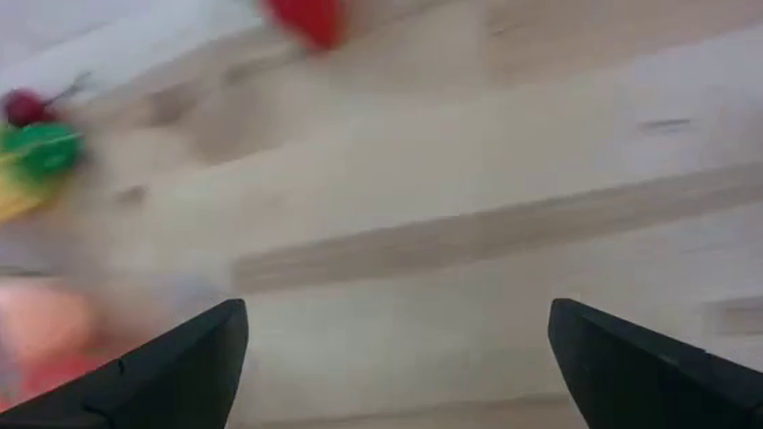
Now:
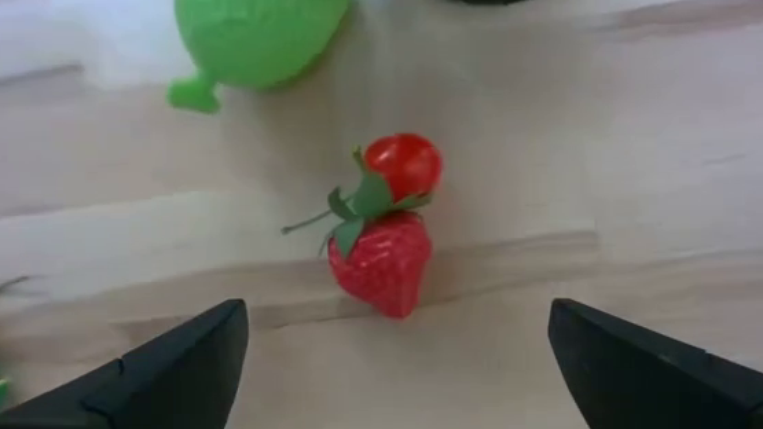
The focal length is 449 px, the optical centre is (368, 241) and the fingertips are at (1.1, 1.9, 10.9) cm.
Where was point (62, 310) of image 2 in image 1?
[118, 93]
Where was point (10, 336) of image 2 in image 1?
[86, 117]
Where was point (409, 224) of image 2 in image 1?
out of view
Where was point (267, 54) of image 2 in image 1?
out of view
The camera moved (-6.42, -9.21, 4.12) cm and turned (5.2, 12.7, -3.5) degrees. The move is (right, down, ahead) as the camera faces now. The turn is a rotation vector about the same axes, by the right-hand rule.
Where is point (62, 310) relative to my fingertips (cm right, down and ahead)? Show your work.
Match in image 1: (118, 93)
Lens distortion: small
Corrected for the turn = (118, 93) rotated by (-5.2, -12.7, 3.5) degrees = (-12, 97)
Shift in y = 97 - 310 = -213 px
Pixels from centre = 97 - 241 = -144 px
Depth = (focal length * move down - pixels from centre * move ahead) / shift = (449 * (-9.21) - (-144) * 4.12) / (-213) = (-4135.29 - (-593.28)) / (-213) = -3542.01 / (-213) = 16.6 cm
Right of the camera = (x - centre x) * depth / focal length = (62 - 368) * 16.6 / 449 = -11.3 cm
Down from the camera = (y - centre y) * depth / focal length = (310 - 241) * 16.6 / 449 = 2.6 cm
Offset = (right, down, depth) - fingertips = (-11.3, 2.6, 16.6) - (1.1, 1.9, 10.9) = (-12.4, 0.7, 5.7) cm
Between the fingers? no
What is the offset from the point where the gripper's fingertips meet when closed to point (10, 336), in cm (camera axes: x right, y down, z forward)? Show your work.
Match in image 1: (86, 117)
Lens distortion: small
Corrected for the turn = (86, 117) rotated by (-5.2, -12.7, 3.5) degrees = (-59, 118)
Shift in y = 118 - 336 = -218 px
Pixels from centre = 118 - 241 = -123 px
Depth = (focal length * move down - pixels from centre * move ahead) / shift = (449 * (-9.21) - (-123) * 4.12) / (-218) = (-4135.29 - (-506.76)) / (-218) = -3628.53 / (-218) = 16.6 cm
Right of the camera: about -13.4 cm
Down from the camera: about 3.6 cm
Offset = (right, down, depth) - fingertips = (-13.4, 3.6, 16.6) - (1.1, 1.9, 10.9) = (-14.5, 1.7, 5.7) cm
Between the fingers? no
